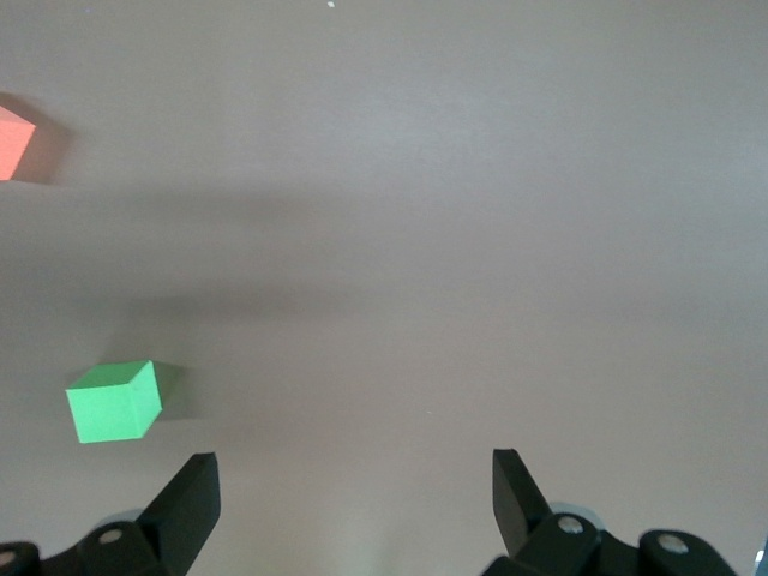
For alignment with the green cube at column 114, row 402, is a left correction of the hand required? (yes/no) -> yes
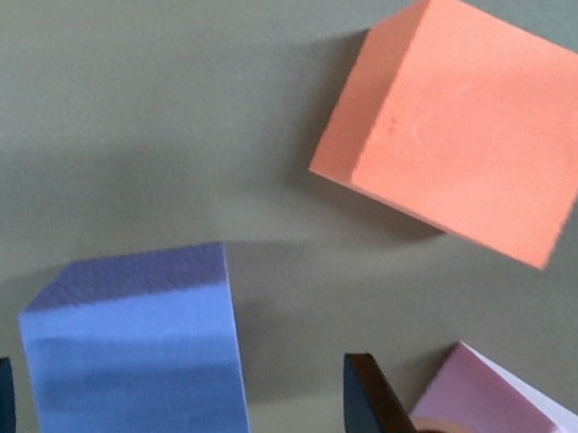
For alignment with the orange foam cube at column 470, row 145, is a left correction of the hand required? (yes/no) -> no
